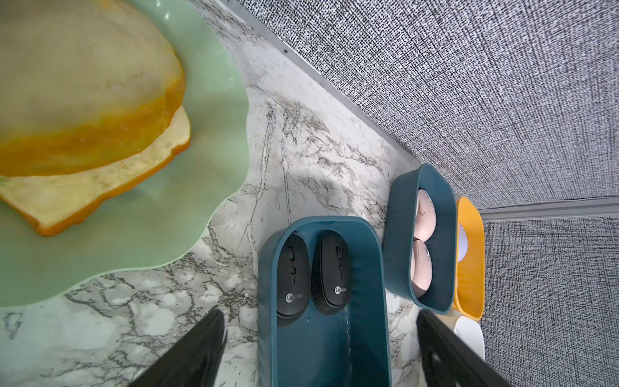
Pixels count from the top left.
lateral correction for the pale green plate at (147, 226)	left
finger-to-dark teal plastic box at (426, 179) gap	16.2 in
axial distance tip to the pale green plate at (147, 226)	3.2 in
